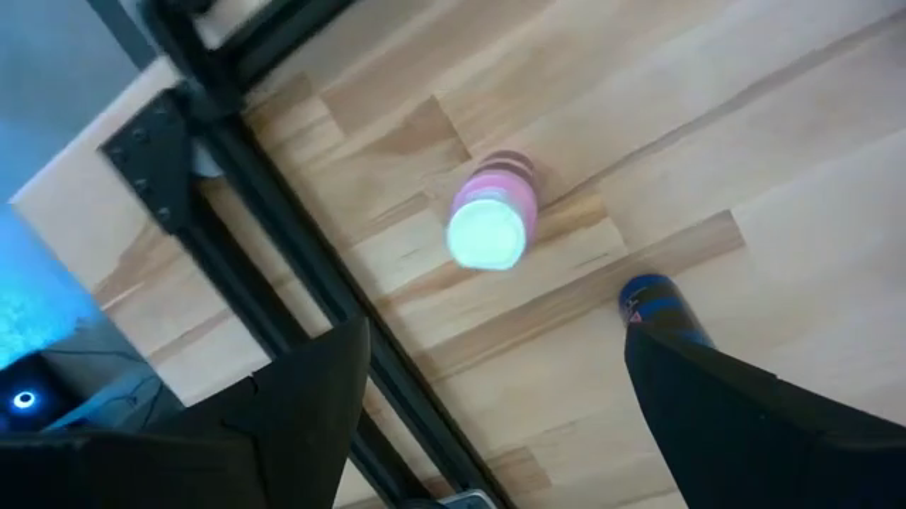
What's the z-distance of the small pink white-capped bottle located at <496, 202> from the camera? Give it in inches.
6
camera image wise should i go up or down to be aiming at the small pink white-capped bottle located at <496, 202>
up
